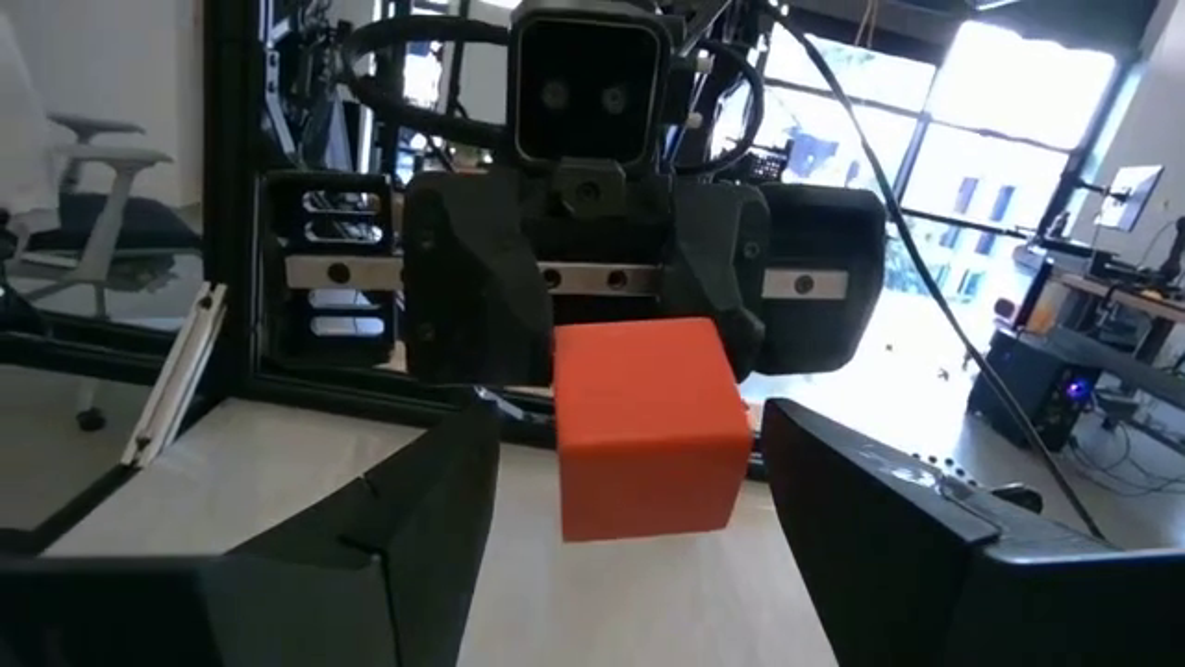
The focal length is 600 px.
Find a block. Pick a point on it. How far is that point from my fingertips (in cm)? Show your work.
Where the fingertips would meet: at (648, 431), depth: about 10.9 cm
Block: at (648, 428), depth: about 9.2 cm
Forward = object depth - fingertip depth = 9.2 - 10.9 = -1.7 cm
Right of the fingertips: about -0.1 cm
Down from the fingertips: about -0.3 cm
Distance = sqrt(forward^2 + right^2 + down^2) = sqrt((-1.7)^2 + (-0.1)^2 + (-0.3)^2) = 1.7 cm
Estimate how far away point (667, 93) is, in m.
0.190
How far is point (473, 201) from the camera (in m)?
0.154
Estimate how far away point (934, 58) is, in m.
4.039
